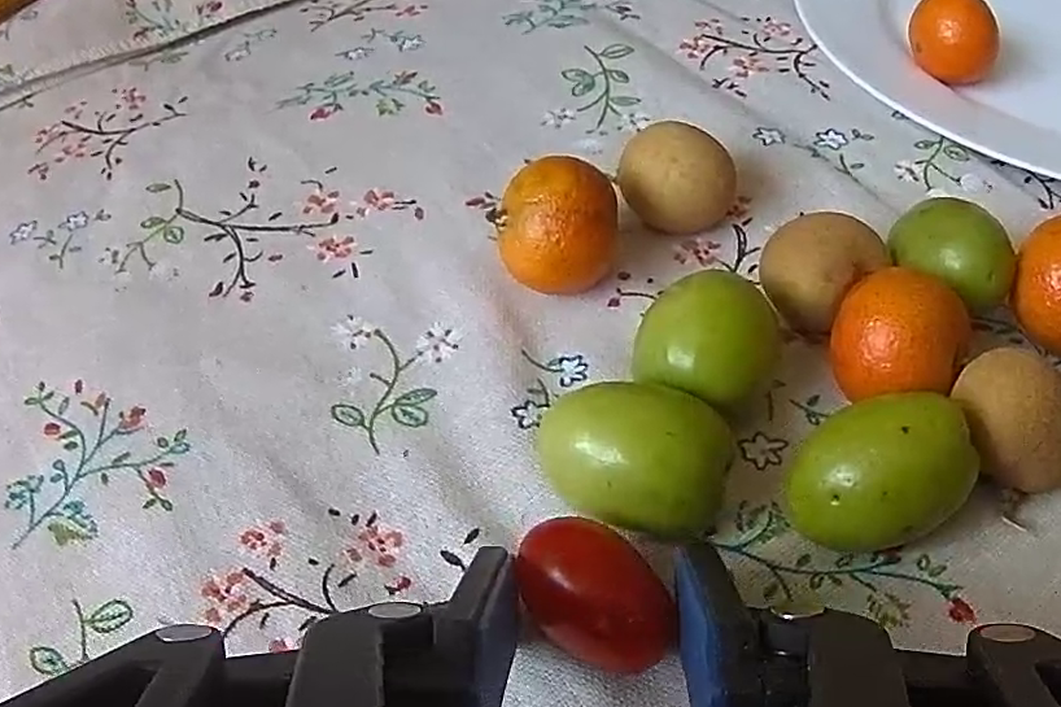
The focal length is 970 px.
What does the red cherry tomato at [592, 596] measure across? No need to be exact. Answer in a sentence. From the image, the width of the red cherry tomato at [592, 596] is estimated at 2 cm.
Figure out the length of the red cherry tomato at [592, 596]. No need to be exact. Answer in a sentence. End to end, the red cherry tomato at [592, 596] spans about 3 cm.
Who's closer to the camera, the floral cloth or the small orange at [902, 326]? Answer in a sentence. Comparing the floral cloth and the small orange at [902, 326], the smaller distance from the camera belongs to the small orange.
